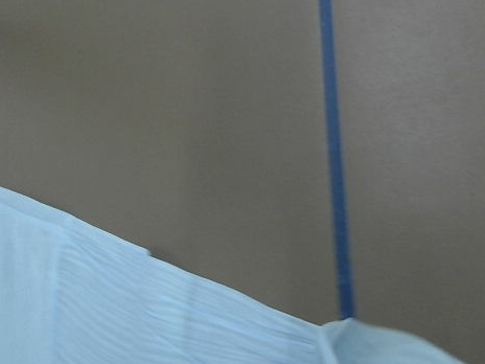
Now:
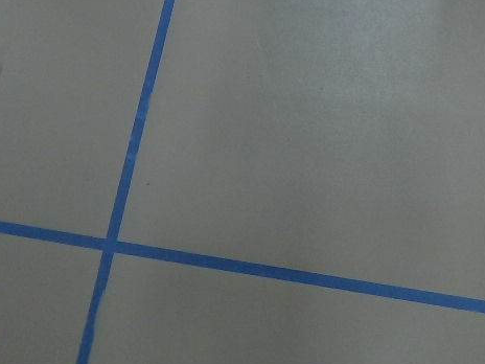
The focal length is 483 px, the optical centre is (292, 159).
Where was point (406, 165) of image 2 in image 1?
out of view
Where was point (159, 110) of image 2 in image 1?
[365, 265]
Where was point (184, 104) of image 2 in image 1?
[397, 249]
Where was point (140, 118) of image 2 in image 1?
[343, 282]
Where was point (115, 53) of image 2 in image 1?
[285, 202]
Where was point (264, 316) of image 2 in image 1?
out of view
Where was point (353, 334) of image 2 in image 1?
out of view
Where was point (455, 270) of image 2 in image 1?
out of view
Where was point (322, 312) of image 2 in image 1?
out of view
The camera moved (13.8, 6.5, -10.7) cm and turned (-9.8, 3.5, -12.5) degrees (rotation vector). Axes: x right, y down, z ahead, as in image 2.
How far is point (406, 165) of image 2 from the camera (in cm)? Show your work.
Same point in image 1: out of view, so can't triangulate
Estimated depth ≈ 41.5 cm
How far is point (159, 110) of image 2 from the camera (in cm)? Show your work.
Same point in image 1: (365, 265)
Lens distortion: small
Corrected for the turn = (365, 265) rotated by (9.8, -3.5, 12.5) degrees = (319, 191)
Disparity in x = 319 - 159 = 160 px
Pixels from centre = 319 - 292 = 27 px
Depth = (focal length · move right - pixels from centre · move ahead) / disparity = (483 · 13.8 - 27 · (-10.7)) / 160 = (6665.4 - (-288.9)) / 160 = 6954.3 / 160 = 43.5 cm
